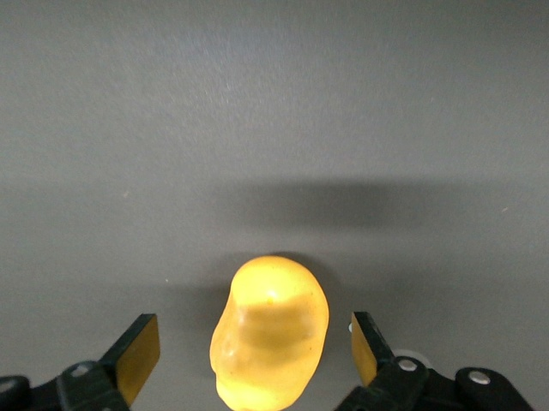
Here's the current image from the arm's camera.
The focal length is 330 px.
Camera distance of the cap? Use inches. I can't tell, because I don't see any cap.
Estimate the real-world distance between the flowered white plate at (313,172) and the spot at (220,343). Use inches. I can't find the flowered white plate in this picture.
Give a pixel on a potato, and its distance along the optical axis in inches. (269,334), 6.8 inches
